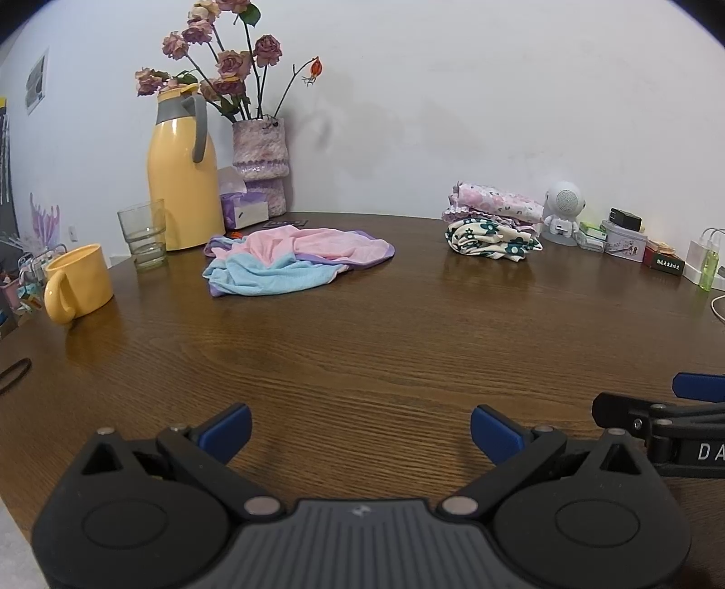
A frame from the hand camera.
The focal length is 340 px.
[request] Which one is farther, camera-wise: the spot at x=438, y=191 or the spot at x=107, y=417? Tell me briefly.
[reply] Farther: the spot at x=438, y=191
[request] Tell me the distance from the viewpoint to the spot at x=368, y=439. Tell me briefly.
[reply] Its depth is about 190 mm.
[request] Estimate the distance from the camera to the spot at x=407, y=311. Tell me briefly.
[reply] About 328 mm.
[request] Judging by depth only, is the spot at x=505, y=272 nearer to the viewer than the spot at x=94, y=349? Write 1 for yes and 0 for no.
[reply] 0
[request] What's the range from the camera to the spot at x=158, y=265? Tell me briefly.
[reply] 478 mm or so.
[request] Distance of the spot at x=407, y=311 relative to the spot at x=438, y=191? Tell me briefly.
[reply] Approximately 477 mm.
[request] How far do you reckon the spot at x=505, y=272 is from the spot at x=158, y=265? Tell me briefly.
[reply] About 538 mm.
